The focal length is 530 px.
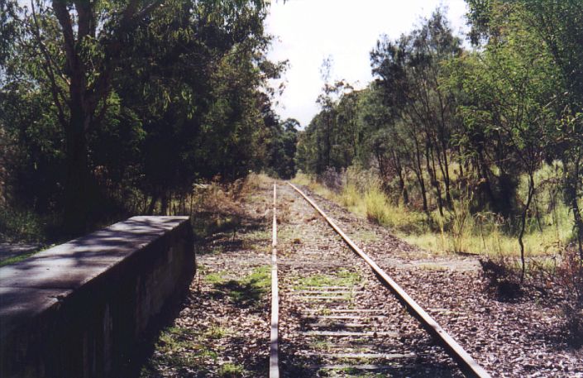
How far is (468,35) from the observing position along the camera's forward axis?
1836 cm

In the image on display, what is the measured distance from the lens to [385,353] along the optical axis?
5355 millimetres

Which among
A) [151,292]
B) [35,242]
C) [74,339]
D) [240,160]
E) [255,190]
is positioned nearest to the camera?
[74,339]

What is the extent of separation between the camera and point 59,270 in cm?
424

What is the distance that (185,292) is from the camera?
765cm

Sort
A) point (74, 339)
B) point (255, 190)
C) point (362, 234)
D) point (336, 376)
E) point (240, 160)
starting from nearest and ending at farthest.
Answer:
1. point (74, 339)
2. point (336, 376)
3. point (362, 234)
4. point (240, 160)
5. point (255, 190)

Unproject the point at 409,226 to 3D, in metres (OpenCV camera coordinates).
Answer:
(3.86, 1.21, 17.28)

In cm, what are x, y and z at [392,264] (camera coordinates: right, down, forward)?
(196, 146, 1028)

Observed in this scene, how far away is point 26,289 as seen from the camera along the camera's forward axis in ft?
11.8

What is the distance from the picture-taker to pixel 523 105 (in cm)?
802

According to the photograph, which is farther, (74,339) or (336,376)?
(336,376)

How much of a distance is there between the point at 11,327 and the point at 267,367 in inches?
108

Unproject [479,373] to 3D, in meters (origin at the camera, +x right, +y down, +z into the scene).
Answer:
(1.61, 1.58, 4.54)

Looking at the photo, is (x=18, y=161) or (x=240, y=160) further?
(x=240, y=160)

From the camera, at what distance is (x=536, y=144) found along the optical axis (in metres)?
8.16

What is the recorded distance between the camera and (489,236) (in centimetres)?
1342

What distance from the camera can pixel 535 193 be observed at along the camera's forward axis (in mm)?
12711

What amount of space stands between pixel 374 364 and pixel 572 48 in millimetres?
5205

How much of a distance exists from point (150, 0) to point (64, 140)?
4.77 meters

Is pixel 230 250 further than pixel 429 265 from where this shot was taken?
Yes

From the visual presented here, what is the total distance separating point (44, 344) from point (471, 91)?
25.0 ft

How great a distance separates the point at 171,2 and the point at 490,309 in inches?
353

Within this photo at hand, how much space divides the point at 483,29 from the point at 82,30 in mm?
11729
